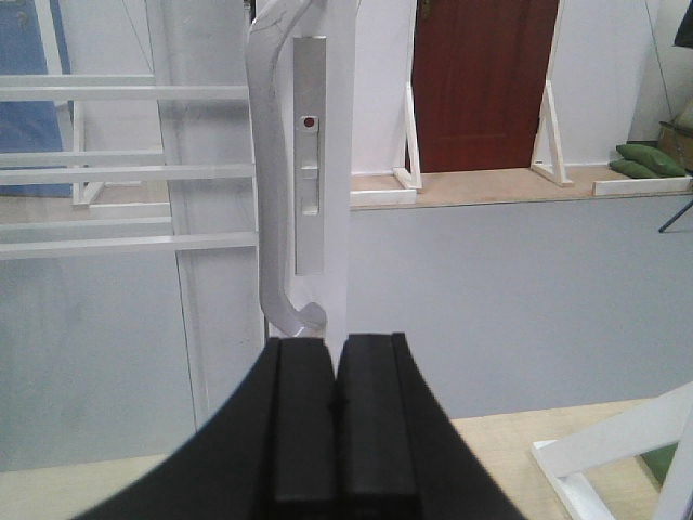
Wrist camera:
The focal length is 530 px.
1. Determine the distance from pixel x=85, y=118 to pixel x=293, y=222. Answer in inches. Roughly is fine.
Approximately 8 inches.
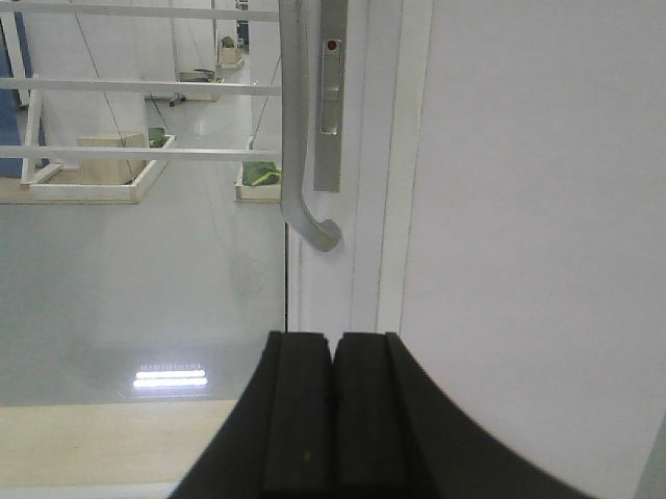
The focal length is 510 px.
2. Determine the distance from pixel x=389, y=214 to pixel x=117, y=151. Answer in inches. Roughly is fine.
Approximately 11 inches.
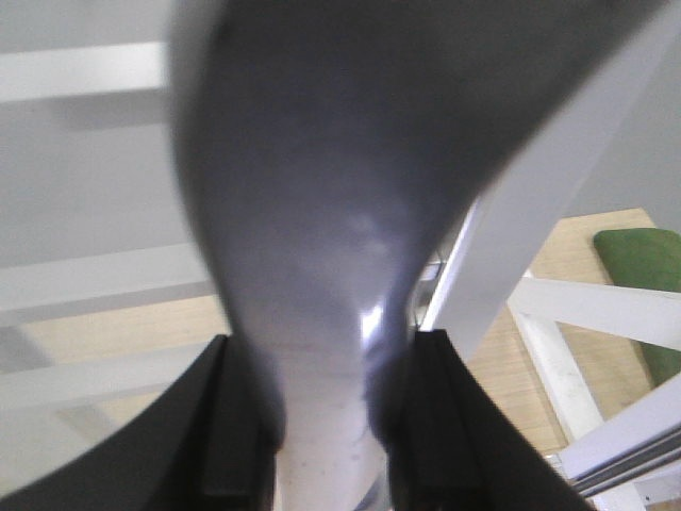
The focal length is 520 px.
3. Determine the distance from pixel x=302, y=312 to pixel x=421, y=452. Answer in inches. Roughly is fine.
Approximately 1 inch.
